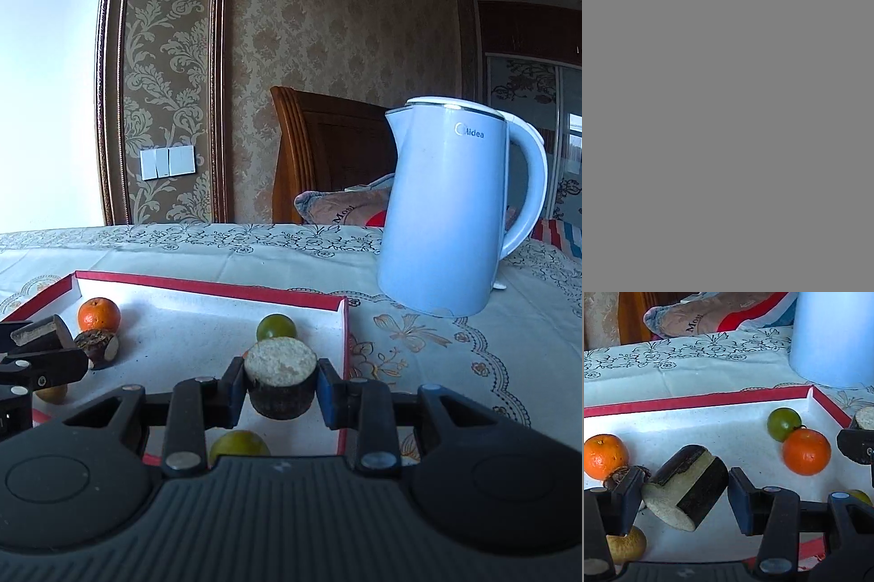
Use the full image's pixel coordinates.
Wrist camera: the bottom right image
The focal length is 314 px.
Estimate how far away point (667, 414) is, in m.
0.325
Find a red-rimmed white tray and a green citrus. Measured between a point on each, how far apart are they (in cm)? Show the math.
Red-rimmed white tray: pixel (672, 404), depth: about 32.4 cm
Green citrus: pixel (783, 424), depth: about 29.0 cm
Gap in the image plane: about 10.9 cm
Depth gap = 32.4 - 29.0 = 3.4 cm
Distance = sqrt(gap in the image plane^2 + depth gap^2) = sqrt(10.9^2 + 3.4^2) = 11.4 cm
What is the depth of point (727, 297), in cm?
139.9
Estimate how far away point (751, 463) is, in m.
0.277
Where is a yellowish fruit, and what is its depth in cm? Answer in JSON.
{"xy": [628, 546], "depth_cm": 17.6}
